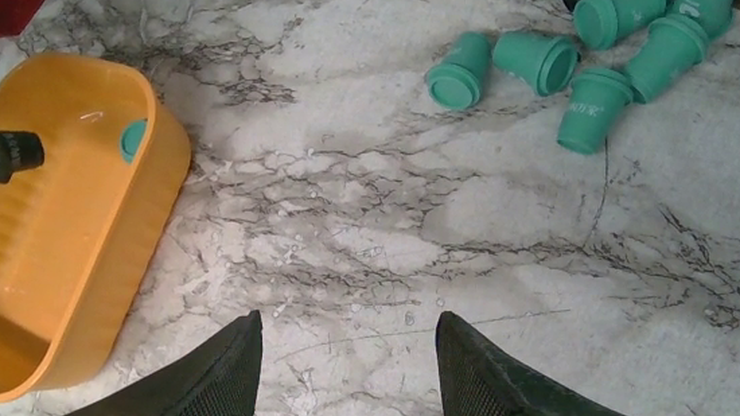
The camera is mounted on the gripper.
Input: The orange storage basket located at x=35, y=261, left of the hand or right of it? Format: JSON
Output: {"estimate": "left"}
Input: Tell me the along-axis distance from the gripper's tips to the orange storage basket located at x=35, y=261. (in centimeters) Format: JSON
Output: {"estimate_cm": 19.8}
